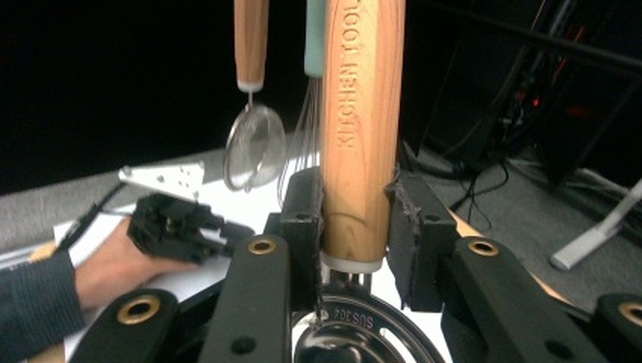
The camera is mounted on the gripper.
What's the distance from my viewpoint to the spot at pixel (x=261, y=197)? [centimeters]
53.6 cm.
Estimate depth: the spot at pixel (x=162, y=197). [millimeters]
331 mm.
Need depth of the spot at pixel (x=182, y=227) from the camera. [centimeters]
35.4 cm.
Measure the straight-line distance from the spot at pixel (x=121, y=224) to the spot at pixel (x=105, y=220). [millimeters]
138 mm.
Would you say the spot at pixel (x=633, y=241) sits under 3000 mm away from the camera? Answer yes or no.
Yes.
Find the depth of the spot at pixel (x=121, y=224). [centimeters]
35.7 cm.
